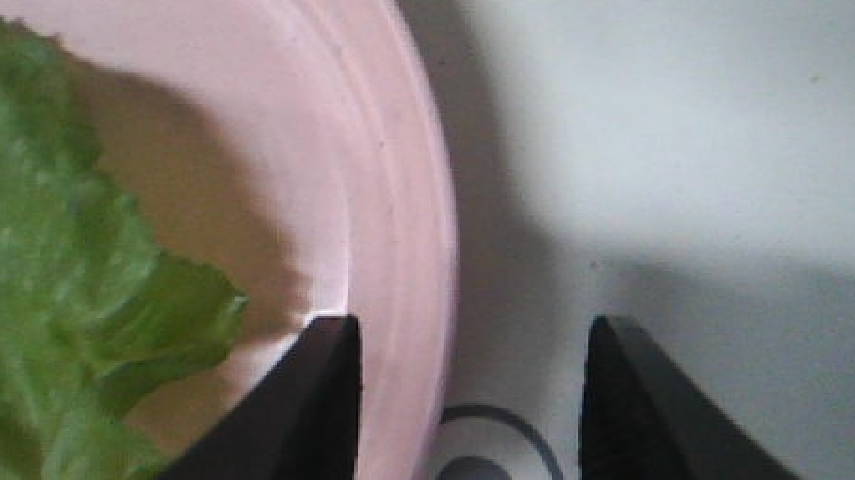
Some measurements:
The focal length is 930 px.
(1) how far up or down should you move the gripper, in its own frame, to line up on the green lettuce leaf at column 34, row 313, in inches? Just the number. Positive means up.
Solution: -0.8
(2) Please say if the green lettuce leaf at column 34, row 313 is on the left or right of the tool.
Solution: left
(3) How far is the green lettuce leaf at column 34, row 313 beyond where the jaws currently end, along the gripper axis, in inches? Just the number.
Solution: 2.1
